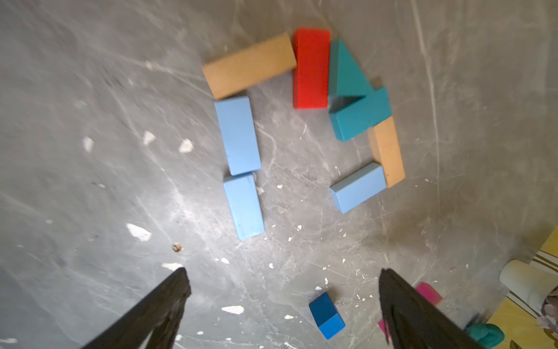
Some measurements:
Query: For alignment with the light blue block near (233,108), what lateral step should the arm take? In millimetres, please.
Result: Left by 38 mm
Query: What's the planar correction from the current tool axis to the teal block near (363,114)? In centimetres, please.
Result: Right by 8.3 cm, up by 4.7 cm
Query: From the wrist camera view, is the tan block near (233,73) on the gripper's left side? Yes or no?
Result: Yes
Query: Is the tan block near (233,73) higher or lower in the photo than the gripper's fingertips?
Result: Higher
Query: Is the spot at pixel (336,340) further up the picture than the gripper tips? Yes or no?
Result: No
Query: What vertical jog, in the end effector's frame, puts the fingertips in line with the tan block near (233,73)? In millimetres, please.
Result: Up by 83 mm
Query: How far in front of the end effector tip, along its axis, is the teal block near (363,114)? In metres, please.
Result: 0.134 m
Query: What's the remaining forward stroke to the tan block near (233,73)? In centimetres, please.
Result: 11.0 cm
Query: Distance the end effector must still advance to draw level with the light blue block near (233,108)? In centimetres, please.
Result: 10.4 cm
